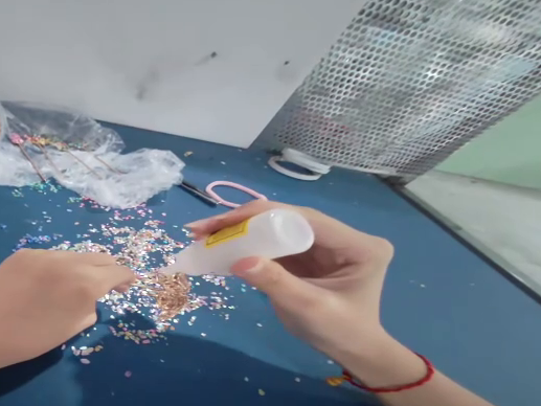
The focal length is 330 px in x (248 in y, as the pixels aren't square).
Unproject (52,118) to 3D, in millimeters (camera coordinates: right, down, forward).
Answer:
(-296, -185, 472)

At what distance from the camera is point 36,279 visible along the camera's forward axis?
136 mm

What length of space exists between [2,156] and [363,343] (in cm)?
40.0

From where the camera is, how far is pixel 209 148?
0.67 metres

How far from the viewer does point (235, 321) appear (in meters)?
0.29

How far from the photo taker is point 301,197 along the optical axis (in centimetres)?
63.4

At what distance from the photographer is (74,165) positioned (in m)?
0.39

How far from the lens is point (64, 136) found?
45.9cm

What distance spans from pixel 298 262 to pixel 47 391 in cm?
18.4

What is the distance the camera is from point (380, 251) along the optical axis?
217 mm

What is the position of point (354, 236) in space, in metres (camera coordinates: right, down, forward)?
(0.038, 0.023, 0.209)

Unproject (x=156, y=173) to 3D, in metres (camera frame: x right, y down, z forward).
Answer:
(-0.117, -0.052, 0.404)

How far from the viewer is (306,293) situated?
0.631 ft

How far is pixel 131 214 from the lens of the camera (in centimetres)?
36.2
